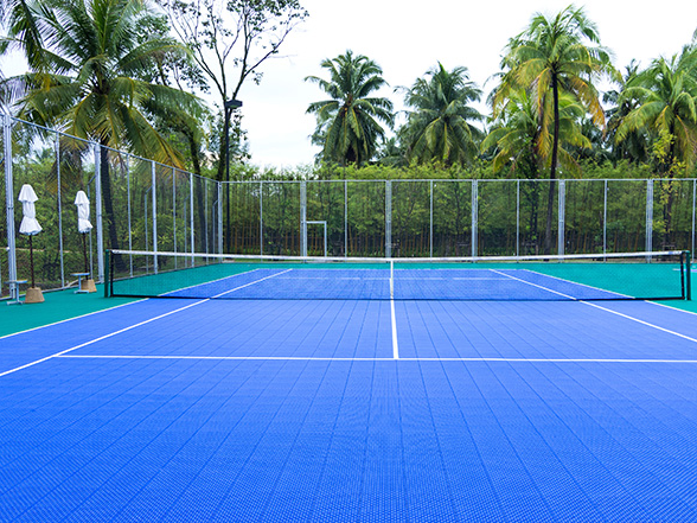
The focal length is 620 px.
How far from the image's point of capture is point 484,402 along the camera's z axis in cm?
494

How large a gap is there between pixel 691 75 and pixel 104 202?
87.7 feet

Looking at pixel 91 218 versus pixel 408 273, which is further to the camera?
pixel 408 273

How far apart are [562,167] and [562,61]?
6.70 m

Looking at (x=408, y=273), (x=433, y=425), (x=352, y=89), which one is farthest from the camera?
(x=352, y=89)

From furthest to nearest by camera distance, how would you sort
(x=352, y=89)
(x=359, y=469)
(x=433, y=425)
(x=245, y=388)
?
(x=352, y=89), (x=245, y=388), (x=433, y=425), (x=359, y=469)

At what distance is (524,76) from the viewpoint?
74.5 feet

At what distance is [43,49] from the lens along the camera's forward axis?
15608 mm

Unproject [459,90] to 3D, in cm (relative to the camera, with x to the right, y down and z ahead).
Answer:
(677, -1040, 3783)

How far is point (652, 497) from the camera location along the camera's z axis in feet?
10.5

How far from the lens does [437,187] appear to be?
83.1 feet

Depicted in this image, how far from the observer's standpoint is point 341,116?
3634 cm

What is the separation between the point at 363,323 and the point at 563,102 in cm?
2235

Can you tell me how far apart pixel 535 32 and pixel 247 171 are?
1615 centimetres

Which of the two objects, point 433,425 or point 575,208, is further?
point 575,208

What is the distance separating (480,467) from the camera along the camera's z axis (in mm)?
3607

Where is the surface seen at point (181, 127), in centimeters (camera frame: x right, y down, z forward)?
(-631, -509, 2387)

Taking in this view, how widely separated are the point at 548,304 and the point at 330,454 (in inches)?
336

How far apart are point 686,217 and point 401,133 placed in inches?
895

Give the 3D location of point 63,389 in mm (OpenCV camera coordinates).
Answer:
(-2426, 1091, 5380)

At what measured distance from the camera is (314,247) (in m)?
25.8

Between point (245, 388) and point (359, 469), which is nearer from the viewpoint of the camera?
point (359, 469)

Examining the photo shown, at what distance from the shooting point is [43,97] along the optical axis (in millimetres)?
16630
